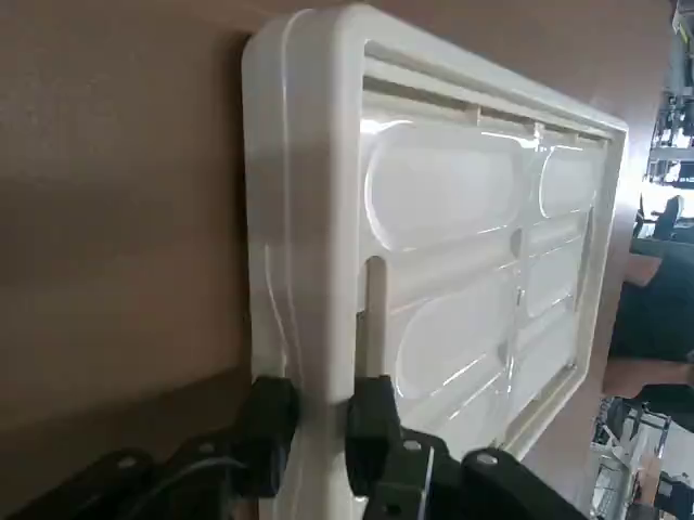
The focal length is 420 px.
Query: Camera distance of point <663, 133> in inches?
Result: 204 inches
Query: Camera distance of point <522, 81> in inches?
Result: 9 inches
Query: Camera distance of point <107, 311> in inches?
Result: 5 inches
